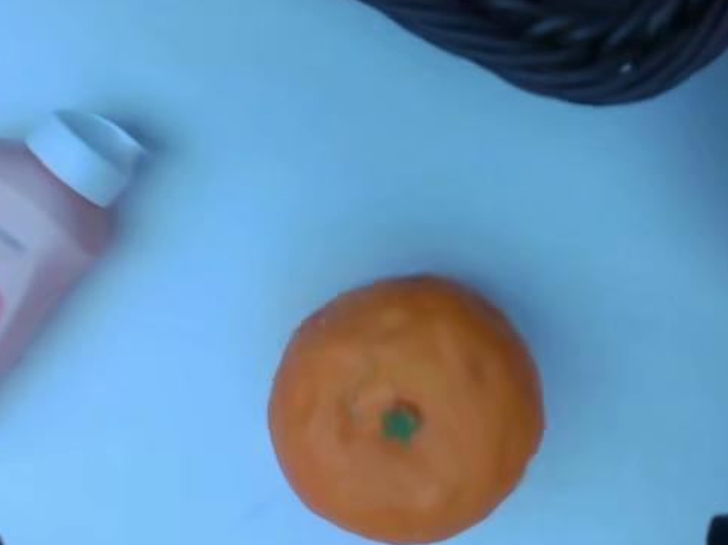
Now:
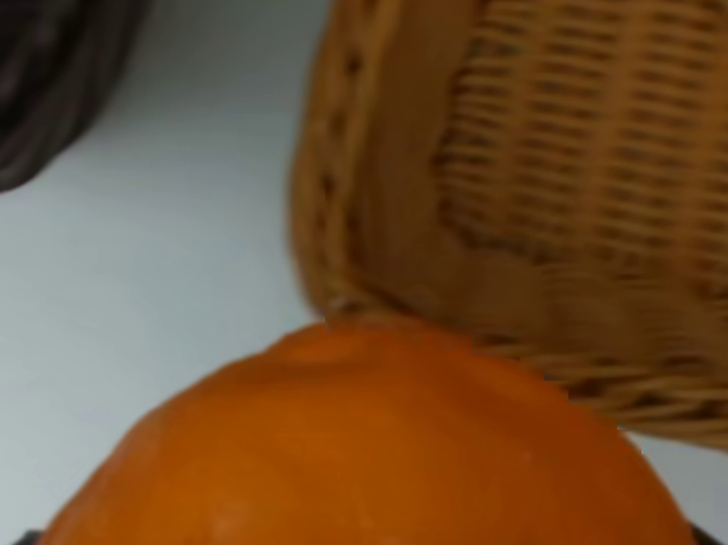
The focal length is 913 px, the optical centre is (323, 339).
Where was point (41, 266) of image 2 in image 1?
[438, 144]
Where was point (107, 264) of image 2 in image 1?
[498, 159]
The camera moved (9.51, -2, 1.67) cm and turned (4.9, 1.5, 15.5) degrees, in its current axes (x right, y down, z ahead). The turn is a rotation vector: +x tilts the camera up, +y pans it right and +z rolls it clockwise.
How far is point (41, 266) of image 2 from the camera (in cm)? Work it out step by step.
Same point in image 1: (438, 144)
Lens distortion: small
With the camera's turn undone = (438, 144) rotated by (-4.9, -1.5, -15.5) degrees = (368, 204)
Shift in x = 368 - 41 = 327 px
Pixels from centre = 368 - 323 = 45 px
Depth = (focal length * move right - pixels from centre * move ahead) / shift = (913 * 9.51 - 45 * 1.67) / 327 = (8682.63 - 75.15) / 327 = 8607.48 / 327 = 26.3 cm
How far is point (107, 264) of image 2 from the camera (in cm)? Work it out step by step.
Same point in image 1: (498, 159)
Lens distortion: small
With the camera's turn undone = (498, 159) rotated by (-4.9, -1.5, -15.5) degrees = (428, 203)
Shift in x = 428 - 107 = 321 px
Pixels from centre = 428 - 323 = 105 px
Depth = (focal length * move right - pixels from centre * move ahead) / shift = (913 * 9.51 - 105 * 1.67) / 321 = (8682.63 - 175.35) / 321 = 8507.28 / 321 = 26.5 cm
